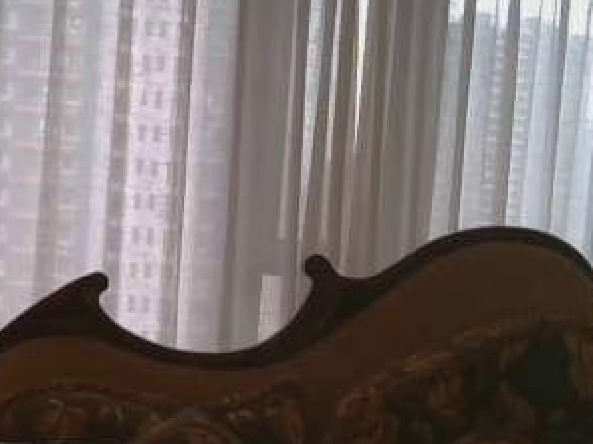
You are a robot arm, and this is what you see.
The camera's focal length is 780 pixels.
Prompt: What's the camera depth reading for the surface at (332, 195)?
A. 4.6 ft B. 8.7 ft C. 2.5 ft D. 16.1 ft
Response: B.

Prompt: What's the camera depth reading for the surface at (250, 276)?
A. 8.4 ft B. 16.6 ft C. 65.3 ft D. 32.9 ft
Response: A.

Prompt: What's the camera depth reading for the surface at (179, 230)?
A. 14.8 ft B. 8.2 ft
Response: B.

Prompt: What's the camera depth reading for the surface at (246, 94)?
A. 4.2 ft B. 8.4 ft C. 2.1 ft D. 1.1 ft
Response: B.

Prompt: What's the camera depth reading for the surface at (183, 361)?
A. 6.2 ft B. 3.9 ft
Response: A.

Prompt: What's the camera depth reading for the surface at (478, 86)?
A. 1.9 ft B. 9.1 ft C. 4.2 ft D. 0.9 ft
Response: B.

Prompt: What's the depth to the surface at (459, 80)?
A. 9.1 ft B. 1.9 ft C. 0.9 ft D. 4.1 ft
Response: A.

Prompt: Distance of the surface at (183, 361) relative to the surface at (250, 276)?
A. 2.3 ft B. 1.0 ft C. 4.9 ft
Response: A.

